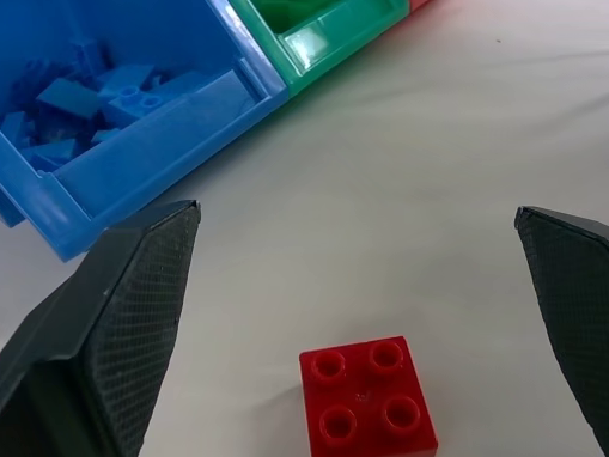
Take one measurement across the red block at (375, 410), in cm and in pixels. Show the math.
Physical size ≈ 3.0 cm
Opposite edges: (307, 420), (425, 403)
Size in the image = √((425 − 307)² + (420 − 403)²) = 119 px
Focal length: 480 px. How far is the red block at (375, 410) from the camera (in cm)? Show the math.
Depth = focal length × physical size / size in the image = 480 × 3.0 / 119 = 12.1 cm
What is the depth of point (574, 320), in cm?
8.1
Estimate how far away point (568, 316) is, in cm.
8.3
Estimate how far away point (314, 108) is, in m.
0.273
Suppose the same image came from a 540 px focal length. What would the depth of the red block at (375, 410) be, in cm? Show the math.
Depth = focal length × physical size / size in the image = 540 × 3.0 / 119 = 13.6 cm
